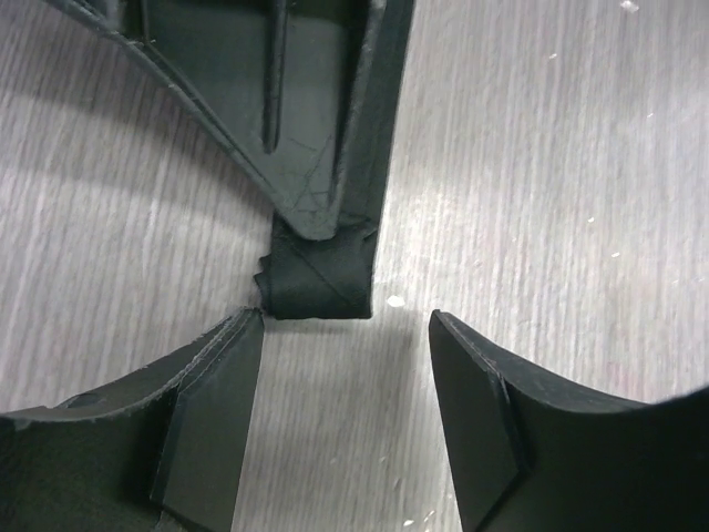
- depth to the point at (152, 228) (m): 0.150
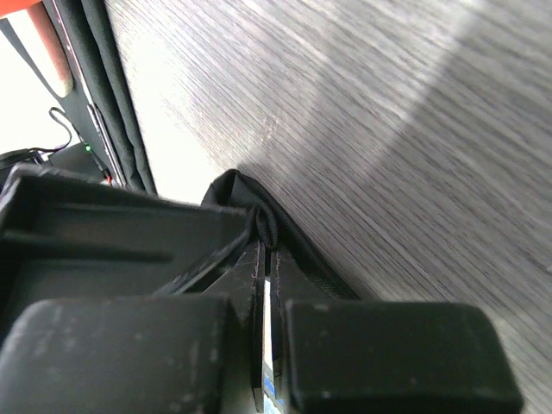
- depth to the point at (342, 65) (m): 0.079
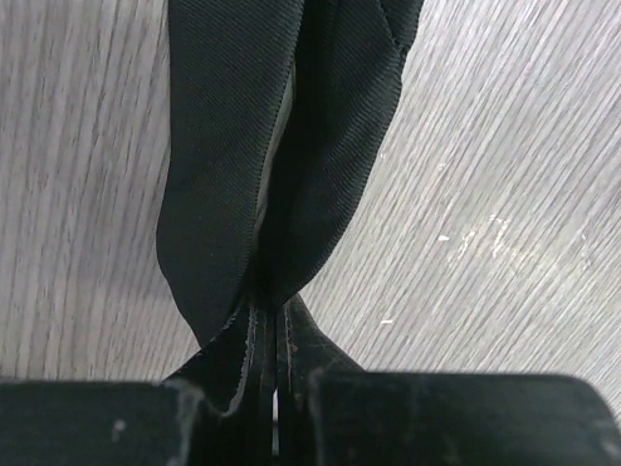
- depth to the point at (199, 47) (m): 0.111
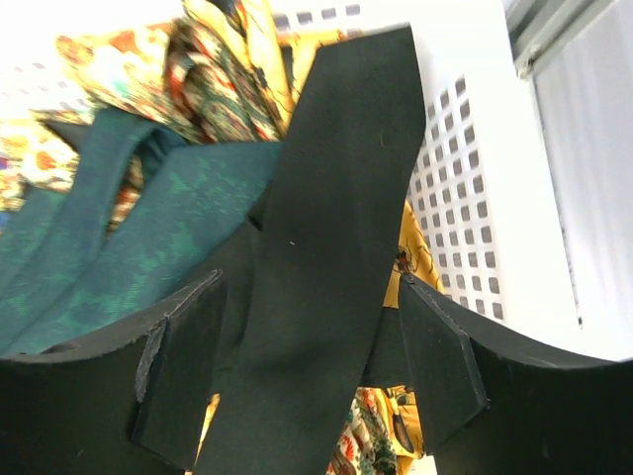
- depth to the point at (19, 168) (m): 0.217
